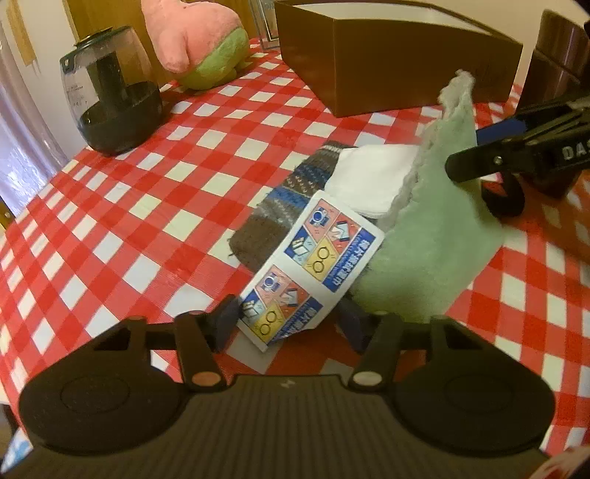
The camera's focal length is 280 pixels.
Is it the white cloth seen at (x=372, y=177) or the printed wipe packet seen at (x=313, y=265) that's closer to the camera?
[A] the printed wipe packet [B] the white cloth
[A] the printed wipe packet
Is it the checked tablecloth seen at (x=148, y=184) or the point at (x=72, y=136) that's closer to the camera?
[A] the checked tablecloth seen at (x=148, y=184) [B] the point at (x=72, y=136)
[A] the checked tablecloth seen at (x=148, y=184)
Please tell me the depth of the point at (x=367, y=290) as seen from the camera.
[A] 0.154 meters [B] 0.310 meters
[A] 0.154 meters
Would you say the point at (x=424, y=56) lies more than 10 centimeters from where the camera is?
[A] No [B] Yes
[B] Yes
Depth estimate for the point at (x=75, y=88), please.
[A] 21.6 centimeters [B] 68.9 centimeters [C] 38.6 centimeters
[A] 21.6 centimeters
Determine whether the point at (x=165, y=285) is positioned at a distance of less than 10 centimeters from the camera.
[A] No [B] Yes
[A] No
